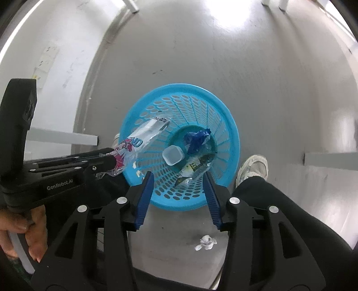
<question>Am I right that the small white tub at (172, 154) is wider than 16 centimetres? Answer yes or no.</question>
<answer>No.</answer>
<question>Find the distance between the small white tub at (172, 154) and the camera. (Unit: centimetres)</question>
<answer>It's roughly 48.0 centimetres from the lens.</answer>
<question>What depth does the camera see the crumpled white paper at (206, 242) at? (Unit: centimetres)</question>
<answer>42.7 centimetres or so.</answer>
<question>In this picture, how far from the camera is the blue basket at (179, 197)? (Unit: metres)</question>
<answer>Depth: 0.299 metres.</answer>
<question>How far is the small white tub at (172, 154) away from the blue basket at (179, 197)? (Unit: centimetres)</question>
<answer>The distance is about 20.0 centimetres.</answer>
